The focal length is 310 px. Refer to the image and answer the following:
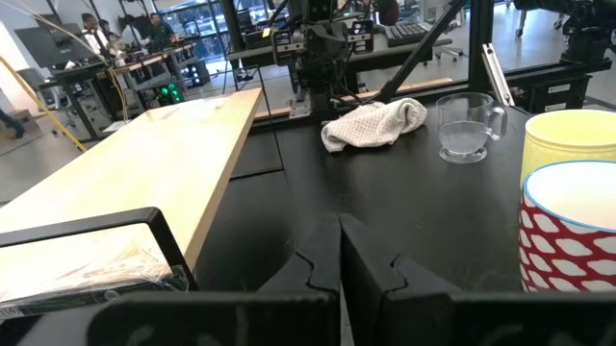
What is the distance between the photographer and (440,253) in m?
0.314

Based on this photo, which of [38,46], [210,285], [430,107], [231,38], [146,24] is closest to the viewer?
[210,285]

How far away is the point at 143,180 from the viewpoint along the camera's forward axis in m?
0.261

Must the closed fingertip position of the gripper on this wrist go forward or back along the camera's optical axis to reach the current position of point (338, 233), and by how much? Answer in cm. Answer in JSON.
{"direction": "back", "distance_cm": 2.2}

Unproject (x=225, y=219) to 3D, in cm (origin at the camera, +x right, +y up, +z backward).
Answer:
(-12.2, -6.3, -44.7)

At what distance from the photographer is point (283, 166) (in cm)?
55.8

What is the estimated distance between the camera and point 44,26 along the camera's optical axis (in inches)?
135.69

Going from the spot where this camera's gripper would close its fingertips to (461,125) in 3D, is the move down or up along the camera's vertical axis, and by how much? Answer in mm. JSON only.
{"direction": "up", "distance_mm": 91}

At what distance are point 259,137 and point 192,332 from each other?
27.17 inches

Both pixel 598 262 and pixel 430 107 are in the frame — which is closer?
pixel 598 262

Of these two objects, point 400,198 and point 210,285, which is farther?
point 400,198

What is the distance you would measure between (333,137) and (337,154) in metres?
0.030

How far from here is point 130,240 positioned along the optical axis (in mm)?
173

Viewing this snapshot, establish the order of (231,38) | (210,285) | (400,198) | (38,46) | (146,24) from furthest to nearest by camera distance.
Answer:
(146,24) > (38,46) > (231,38) > (400,198) > (210,285)

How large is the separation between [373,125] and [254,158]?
23.7cm

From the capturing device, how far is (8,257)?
0.187 m

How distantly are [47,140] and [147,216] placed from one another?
589.4cm

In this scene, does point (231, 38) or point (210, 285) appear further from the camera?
point (231, 38)

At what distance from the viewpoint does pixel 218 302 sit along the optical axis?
0.114 feet

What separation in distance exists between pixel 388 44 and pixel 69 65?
13.582 ft

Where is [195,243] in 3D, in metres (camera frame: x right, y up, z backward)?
(-0.065, -0.038, -0.175)

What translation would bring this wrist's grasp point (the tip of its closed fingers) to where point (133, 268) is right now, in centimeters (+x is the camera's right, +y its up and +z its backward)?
(-9.9, -2.7, -4.5)

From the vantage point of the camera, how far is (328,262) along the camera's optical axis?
0.228ft

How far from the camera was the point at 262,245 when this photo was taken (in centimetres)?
38.1

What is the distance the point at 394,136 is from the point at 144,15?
4669mm

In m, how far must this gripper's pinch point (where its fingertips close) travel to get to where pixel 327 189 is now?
0.353

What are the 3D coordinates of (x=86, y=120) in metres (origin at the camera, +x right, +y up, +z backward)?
(-2.712, 0.670, -3.723)
